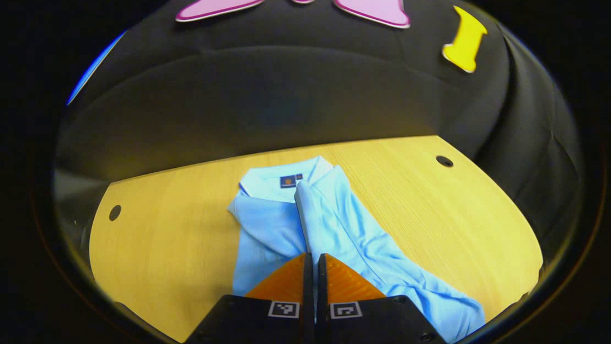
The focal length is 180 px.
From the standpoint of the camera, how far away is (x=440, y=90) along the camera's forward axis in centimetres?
29.5

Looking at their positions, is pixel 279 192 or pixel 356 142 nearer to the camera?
pixel 279 192

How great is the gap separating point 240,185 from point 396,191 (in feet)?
0.94

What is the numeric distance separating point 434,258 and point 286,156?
350mm

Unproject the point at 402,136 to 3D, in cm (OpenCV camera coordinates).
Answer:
(26.1, -11.3, 41.7)

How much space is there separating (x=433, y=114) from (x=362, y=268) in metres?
0.45

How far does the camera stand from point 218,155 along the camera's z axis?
0.35m

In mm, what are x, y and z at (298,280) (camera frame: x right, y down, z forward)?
(-6, 78, 93)

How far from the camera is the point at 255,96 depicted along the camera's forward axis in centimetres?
24.8

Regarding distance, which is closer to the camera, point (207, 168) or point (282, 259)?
point (282, 259)

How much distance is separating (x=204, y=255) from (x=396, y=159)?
418mm

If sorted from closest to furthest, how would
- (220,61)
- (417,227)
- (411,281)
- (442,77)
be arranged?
1. (411,281)
2. (220,61)
3. (417,227)
4. (442,77)

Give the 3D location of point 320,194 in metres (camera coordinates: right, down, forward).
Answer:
(0.023, 0.040, 0.277)

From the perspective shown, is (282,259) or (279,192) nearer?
(282,259)

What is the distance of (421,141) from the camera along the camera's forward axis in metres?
0.42

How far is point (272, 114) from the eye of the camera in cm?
29.0

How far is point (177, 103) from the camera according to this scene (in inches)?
8.21

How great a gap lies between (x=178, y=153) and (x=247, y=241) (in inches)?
10.20

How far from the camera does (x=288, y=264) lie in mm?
117

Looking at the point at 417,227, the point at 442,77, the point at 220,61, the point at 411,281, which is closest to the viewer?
the point at 411,281

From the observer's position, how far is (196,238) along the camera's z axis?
21.1 cm

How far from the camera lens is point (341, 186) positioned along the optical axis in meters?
0.29

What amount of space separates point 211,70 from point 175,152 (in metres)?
0.21
